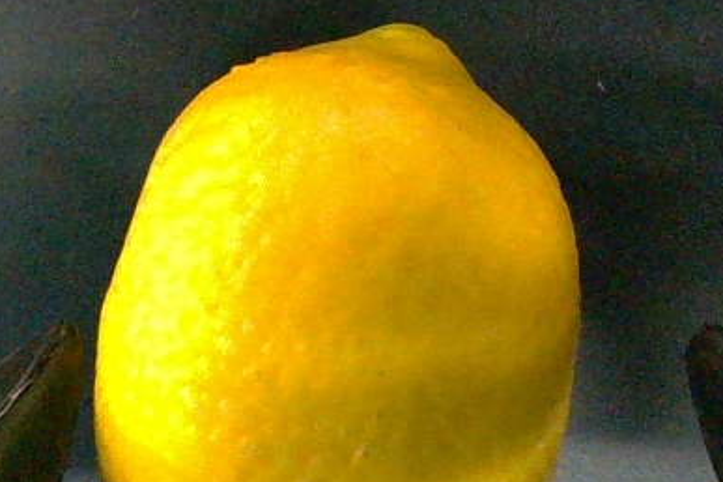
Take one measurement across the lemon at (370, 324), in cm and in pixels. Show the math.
True size ≈ 5.5 cm
Opposite edges: (99, 324), (580, 324)
Apparent size = 580 - 99 = 481 px
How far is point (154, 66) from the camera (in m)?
0.13
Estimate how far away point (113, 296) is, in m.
0.08
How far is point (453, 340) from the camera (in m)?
0.07
